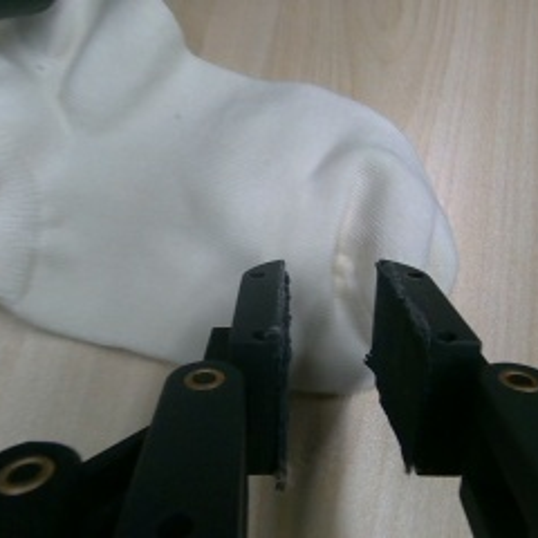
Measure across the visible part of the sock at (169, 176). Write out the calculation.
Actual size: about 8.5 cm
Edge pixels: (86, 339), (225, 70)
Apparent size = sqrt((225 - 86)^2 + (339 - 70)^2) = 303 px
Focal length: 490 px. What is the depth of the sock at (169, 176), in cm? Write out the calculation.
Distance = focal length * actual size / apparent size = 490 * 8.5 / 303 = 13.7 cm
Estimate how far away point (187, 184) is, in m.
0.132
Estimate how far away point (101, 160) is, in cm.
13.1
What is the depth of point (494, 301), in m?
0.135
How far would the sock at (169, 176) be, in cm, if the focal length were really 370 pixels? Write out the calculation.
Distance = focal length * actual size / apparent size = 370 * 8.5 / 303 = 10.4 cm
